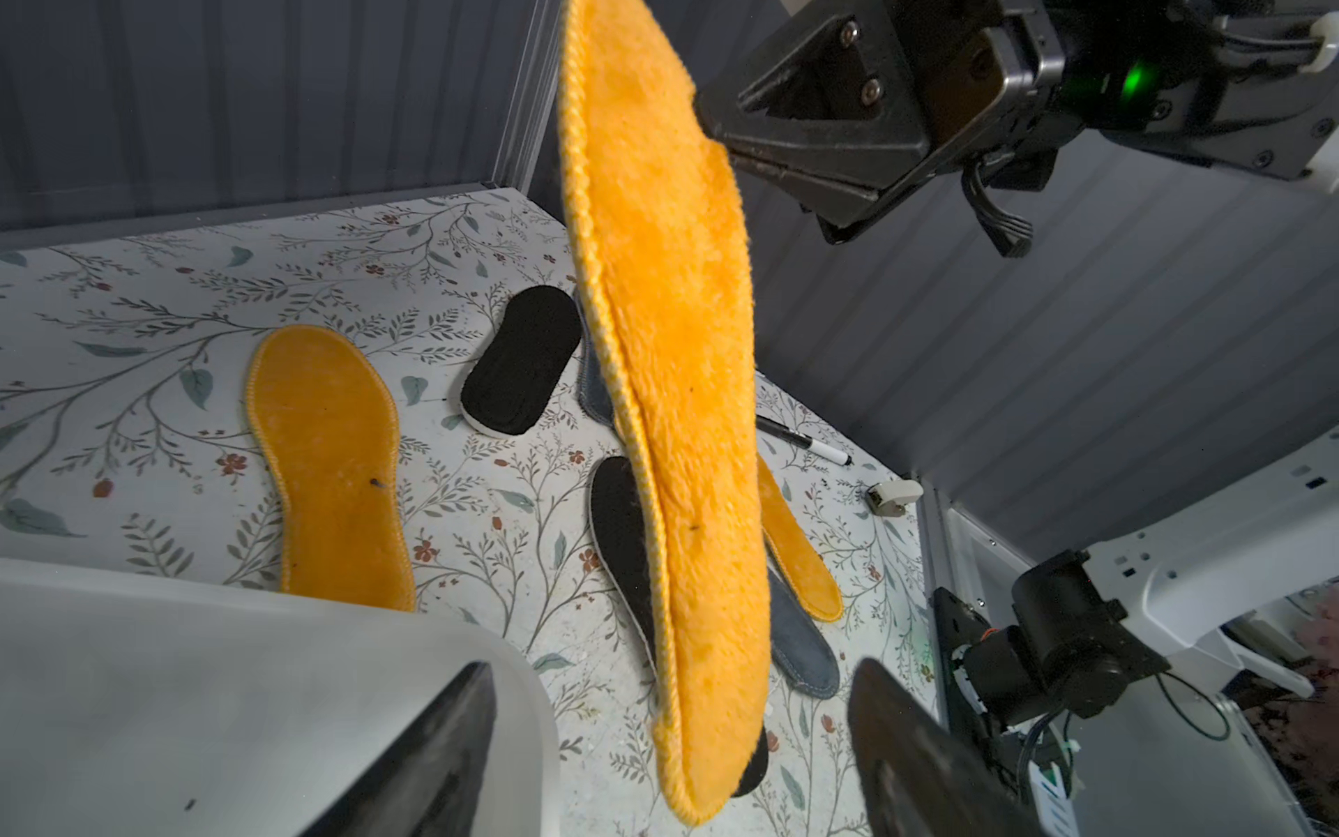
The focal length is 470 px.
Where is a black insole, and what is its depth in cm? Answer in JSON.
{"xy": [513, 376], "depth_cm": 41.3}
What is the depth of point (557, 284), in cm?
56.5
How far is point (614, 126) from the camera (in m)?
0.118
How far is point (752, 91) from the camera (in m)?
0.155
